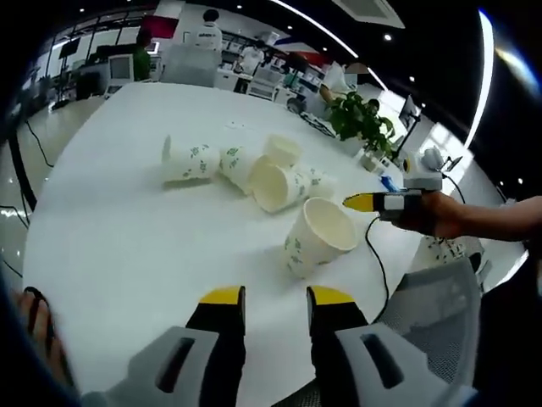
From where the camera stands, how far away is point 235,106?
0.684 meters

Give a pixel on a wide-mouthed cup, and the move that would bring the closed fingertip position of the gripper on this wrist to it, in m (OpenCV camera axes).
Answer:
[277, 186], offset (0.006, -0.076, 0.145)

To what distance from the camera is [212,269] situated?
186mm

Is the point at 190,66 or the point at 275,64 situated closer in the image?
the point at 190,66

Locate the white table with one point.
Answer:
(118, 237)

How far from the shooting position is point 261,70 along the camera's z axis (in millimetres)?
2378

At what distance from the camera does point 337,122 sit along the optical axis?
0.793 meters

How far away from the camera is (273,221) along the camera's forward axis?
283 mm

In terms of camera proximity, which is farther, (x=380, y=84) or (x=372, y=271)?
(x=380, y=84)

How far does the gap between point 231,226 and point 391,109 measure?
6.141 metres

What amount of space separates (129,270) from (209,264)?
0.098 metres

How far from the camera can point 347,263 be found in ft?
0.922

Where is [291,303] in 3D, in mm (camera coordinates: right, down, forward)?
(20, 121, 194)

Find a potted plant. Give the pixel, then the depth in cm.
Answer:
[360,118], 67.1 cm

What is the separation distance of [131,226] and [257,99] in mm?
1066

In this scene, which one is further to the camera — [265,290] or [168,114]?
[168,114]

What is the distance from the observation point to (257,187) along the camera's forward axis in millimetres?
295

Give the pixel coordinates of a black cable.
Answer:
(376, 254)

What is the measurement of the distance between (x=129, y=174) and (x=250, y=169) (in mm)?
206

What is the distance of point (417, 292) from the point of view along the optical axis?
10.44 inches

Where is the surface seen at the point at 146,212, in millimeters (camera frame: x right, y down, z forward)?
(-171, 12, 194)
